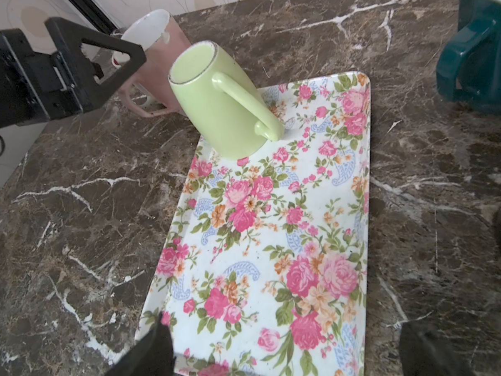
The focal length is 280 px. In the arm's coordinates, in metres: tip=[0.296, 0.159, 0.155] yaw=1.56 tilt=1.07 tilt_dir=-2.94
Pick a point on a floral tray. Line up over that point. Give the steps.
Floral tray: pixel (259, 285)
Going straight down, the gripper lands at: (356, 354)
Offset right in the picture ≈ -0.083 m
Offset up in the picture ≈ 0.051 m
Picture right, in the arm's axes = (cos(yaw), sin(yaw)) = (cos(1.56), sin(1.56)) = (0.011, 1.000)
Picture up, in the arm's axes = (-sin(yaw), cos(yaw)) = (-1.000, 0.011)
Move = offset right × picture right + offset up × picture up = -0.083 × (0.011, 1.000) + 0.051 × (-1.000, 0.011) = (-0.052, -0.082) m
Goal = tip + move = (0.296, 0.159) + (-0.052, -0.082) = (0.244, 0.077) m
Length of the move = √((-0.052)² + (-0.082)²) = 0.097 m
Lined up before the move (within 0.02 m)? 0.097 ≥ 0.02, so no
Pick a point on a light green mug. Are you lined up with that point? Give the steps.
Light green mug: pixel (214, 90)
Going straight down, the gripper lands at: (356, 354)
Offset right in the picture ≈ -0.093 m
Offset up in the picture ≈ 0.198 m
Picture right, in the arm's axes = (cos(yaw), sin(yaw)) = (cos(1.56), sin(1.56)) = (0.011, 1.000)
Picture up, in the arm's axes = (-sin(yaw), cos(yaw)) = (-1.000, 0.011)
Move = offset right × picture right + offset up × picture up = -0.093 × (0.011, 1.000) + 0.198 × (-1.000, 0.011) = (-0.199, -0.091) m
Goal = tip + move = (0.296, 0.159) + (-0.199, -0.091) = (0.097, 0.068) m
Length of the move = √((-0.199)² + (-0.091)²) = 0.219 m
Lined up (within 0.02 m)? 0.219 ≥ 0.02, so no
